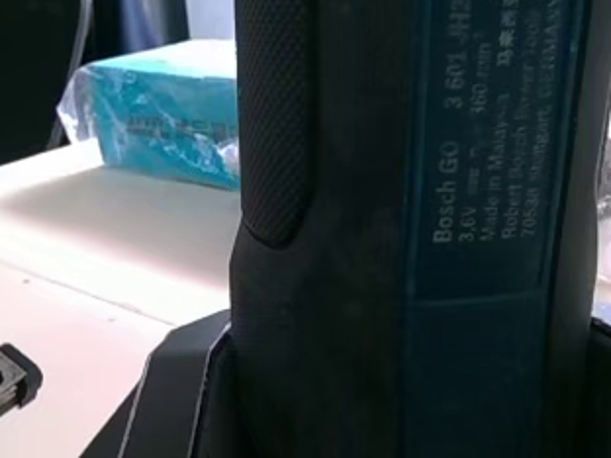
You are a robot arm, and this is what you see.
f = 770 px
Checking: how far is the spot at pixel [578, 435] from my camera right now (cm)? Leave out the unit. 8.1
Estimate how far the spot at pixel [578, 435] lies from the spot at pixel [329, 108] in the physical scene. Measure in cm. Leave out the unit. 4.5
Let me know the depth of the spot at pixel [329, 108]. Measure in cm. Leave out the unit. 6.3
